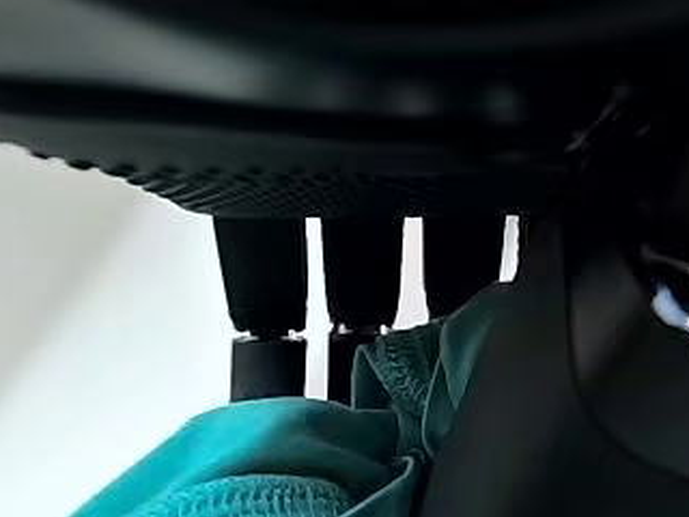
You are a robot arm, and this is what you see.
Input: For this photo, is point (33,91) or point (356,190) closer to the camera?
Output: Point (33,91)
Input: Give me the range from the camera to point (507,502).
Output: About 7 centimeters
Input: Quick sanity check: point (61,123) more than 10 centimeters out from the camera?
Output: No
